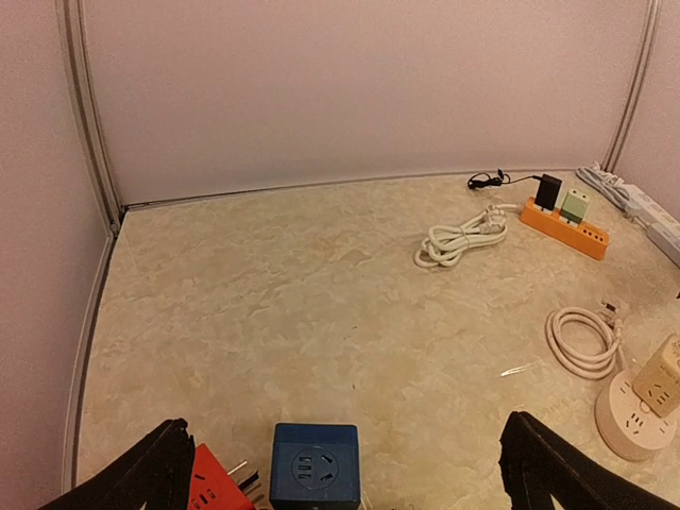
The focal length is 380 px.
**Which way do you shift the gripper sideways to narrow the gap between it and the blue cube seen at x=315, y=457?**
left

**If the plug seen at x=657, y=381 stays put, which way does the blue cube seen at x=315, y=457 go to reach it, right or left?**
right

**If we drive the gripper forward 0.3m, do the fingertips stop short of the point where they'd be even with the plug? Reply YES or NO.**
NO.

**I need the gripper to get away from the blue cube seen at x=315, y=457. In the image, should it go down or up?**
up

